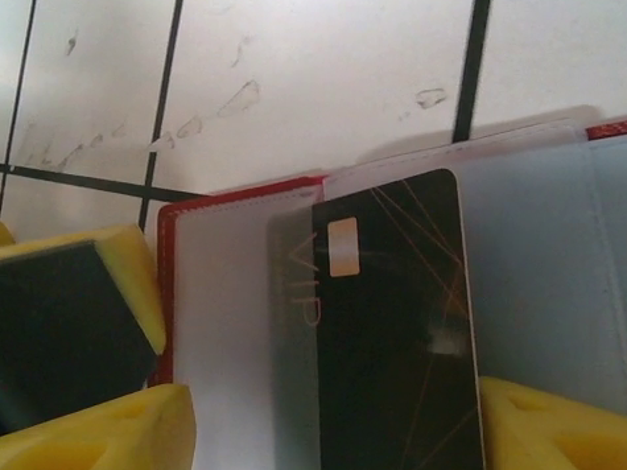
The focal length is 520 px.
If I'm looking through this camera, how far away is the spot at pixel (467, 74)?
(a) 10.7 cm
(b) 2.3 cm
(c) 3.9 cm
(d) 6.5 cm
a
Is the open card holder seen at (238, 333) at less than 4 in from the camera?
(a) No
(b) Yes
a
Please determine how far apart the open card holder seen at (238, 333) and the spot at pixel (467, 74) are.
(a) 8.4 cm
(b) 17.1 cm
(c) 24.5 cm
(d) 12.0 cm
a
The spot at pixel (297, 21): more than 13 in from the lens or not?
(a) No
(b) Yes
a
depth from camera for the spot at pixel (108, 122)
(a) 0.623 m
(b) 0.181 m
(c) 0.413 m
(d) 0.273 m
b
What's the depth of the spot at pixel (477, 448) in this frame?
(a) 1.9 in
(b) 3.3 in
b
